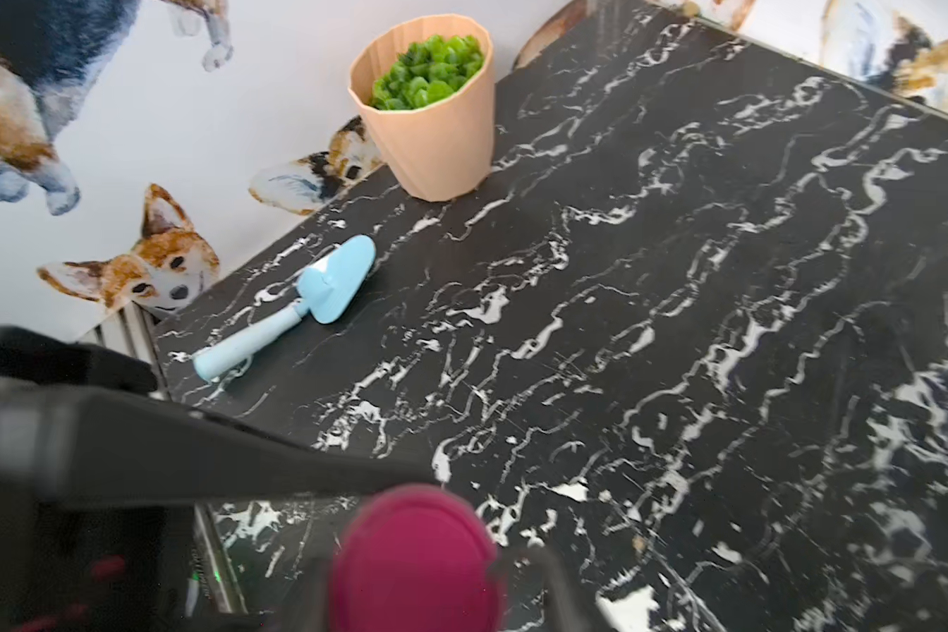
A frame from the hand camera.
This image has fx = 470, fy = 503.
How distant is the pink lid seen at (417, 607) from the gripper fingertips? Approximately 1.4 cm.
